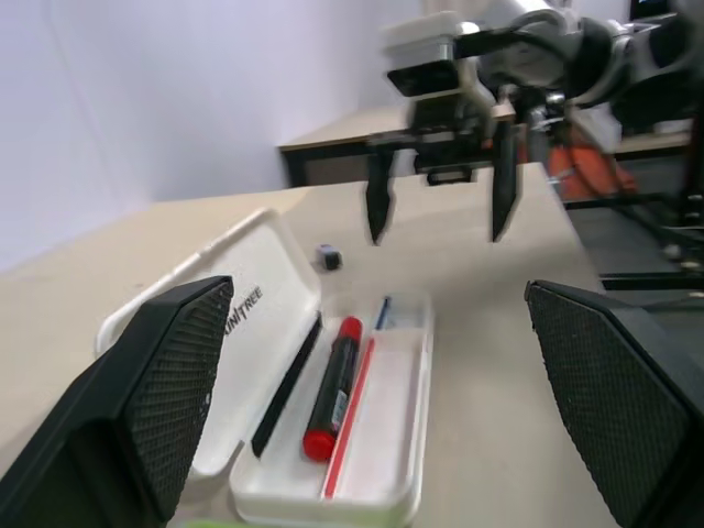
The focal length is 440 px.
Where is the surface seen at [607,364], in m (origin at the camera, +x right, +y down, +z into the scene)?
(0.043, 0.017, 0.071)

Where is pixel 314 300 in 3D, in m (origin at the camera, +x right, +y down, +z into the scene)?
(-0.027, 0.028, 0.344)

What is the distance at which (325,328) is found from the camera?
12.93 inches

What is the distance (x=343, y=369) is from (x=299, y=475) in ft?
0.230

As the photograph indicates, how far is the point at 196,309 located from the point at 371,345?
21.3 cm

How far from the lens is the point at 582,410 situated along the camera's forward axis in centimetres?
7.9

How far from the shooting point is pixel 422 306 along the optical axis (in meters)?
0.342

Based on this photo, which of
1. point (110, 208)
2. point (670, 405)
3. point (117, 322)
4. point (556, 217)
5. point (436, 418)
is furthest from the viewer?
point (110, 208)

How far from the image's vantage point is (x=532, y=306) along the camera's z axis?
10.2 cm

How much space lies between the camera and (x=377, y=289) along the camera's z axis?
388 mm

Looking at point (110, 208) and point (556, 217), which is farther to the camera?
point (110, 208)

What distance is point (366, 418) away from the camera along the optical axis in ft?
0.761

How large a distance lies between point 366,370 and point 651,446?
21.3 centimetres

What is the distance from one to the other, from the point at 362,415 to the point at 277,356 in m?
0.072

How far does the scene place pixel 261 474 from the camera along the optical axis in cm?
21.1

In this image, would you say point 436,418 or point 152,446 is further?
point 436,418

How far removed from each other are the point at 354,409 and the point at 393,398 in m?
0.023

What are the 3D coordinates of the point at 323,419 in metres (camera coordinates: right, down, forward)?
(-0.012, 0.079, 0.223)

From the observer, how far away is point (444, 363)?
276 mm

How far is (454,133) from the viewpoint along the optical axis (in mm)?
277

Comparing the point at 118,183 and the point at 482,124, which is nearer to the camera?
the point at 482,124

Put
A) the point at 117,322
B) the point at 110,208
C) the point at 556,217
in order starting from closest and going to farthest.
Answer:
1. the point at 117,322
2. the point at 556,217
3. the point at 110,208
